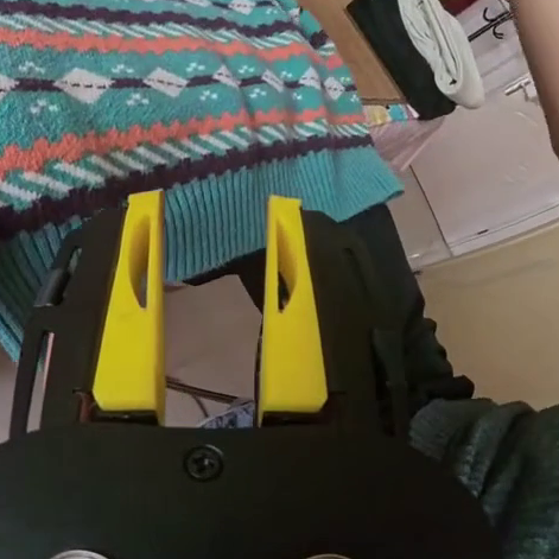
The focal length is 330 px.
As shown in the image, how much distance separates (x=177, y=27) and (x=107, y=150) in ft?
0.724

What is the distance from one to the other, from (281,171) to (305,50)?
10.22 inches

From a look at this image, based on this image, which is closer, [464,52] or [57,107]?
[57,107]

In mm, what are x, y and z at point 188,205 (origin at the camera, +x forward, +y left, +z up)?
(315, 89, 71)

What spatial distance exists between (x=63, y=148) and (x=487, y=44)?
3183mm

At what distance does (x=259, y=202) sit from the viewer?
387mm

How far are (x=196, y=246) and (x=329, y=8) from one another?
2.639 feet

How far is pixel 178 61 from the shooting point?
0.316m

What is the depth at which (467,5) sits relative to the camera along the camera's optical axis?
1878mm

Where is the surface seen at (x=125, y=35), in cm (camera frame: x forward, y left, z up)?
(27.3, 16.5, 26.5)

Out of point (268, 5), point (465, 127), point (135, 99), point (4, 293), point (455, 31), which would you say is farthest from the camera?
point (465, 127)

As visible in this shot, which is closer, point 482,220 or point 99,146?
point 99,146

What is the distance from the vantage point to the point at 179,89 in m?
0.310

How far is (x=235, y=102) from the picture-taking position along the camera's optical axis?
362 millimetres

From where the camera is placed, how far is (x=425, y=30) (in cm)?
77.1

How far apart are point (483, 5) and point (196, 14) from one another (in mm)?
2929

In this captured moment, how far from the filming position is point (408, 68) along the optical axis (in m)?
0.841

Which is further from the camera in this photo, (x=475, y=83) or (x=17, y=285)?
(x=475, y=83)

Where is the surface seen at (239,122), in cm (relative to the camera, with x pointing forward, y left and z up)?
(36.2, 4.4, 18.3)

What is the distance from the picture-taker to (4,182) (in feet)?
0.604

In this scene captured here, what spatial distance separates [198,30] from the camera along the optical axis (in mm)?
352

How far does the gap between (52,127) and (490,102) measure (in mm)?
3123

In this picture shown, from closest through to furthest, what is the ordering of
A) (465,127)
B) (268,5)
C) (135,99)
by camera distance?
(135,99), (268,5), (465,127)
